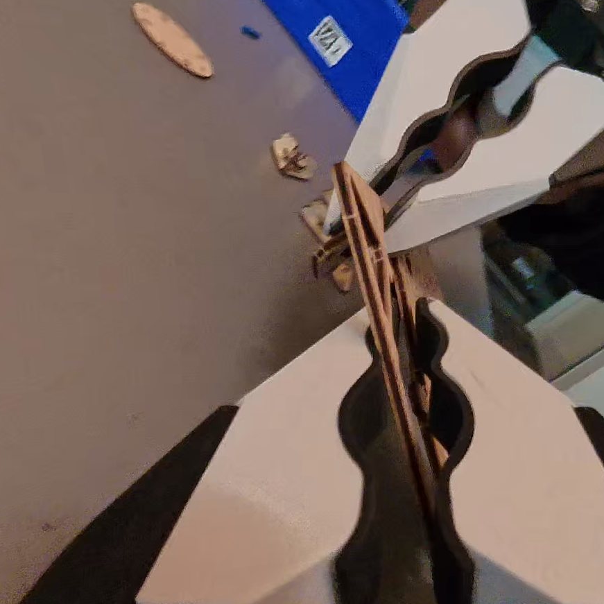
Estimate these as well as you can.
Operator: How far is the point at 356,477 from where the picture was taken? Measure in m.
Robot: 0.079 meters
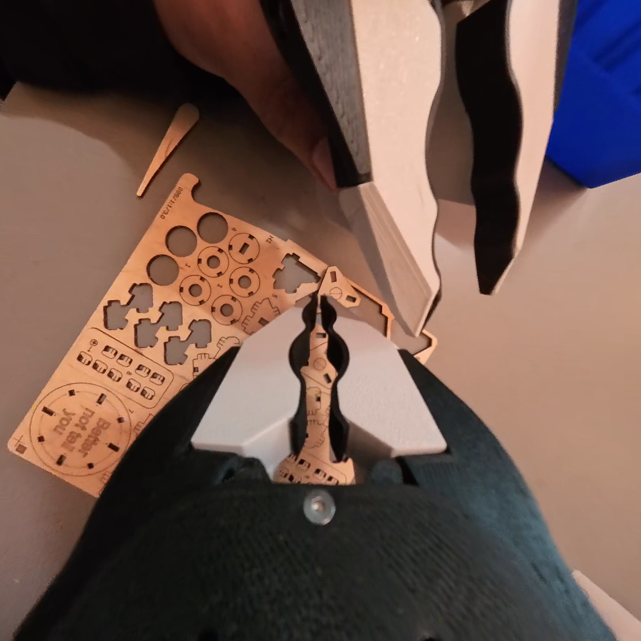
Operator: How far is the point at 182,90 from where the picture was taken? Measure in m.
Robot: 0.143 meters
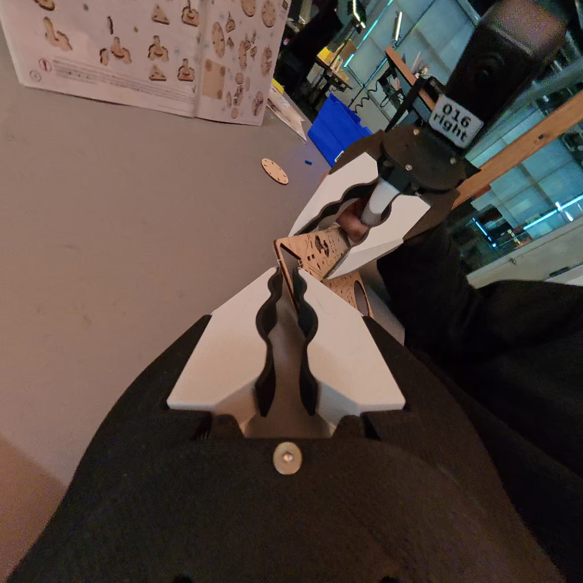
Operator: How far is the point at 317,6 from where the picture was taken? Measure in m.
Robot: 3.436 meters
